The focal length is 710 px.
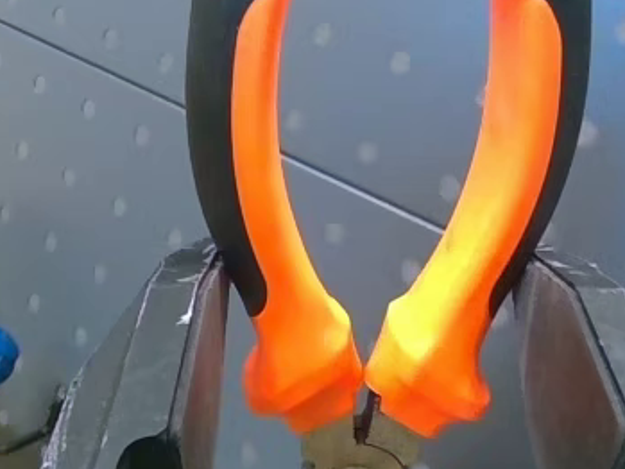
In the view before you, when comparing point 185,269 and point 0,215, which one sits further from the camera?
point 0,215

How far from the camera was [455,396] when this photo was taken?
0.416 ft

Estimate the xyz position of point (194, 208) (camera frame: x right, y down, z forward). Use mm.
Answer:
(-37, -8, 223)

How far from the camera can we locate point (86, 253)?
0.246 metres

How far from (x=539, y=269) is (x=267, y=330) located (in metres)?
0.048

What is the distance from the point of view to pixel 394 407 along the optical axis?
0.132 metres

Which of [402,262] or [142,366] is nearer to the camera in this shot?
[142,366]

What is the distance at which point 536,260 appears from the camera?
0.407ft

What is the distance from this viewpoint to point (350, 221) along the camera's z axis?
0.651ft

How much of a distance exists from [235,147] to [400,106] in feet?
0.298

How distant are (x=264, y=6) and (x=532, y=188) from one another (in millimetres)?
51

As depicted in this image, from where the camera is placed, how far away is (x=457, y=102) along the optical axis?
183 mm

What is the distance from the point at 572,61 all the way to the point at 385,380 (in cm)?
6.3

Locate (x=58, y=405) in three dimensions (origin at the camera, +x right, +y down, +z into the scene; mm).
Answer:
(-90, 61, 253)

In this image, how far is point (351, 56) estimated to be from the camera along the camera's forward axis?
19.6 centimetres

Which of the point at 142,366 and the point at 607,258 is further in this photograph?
the point at 607,258

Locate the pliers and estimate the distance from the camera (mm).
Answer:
(511, 113), 110 mm

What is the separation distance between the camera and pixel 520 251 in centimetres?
12.1
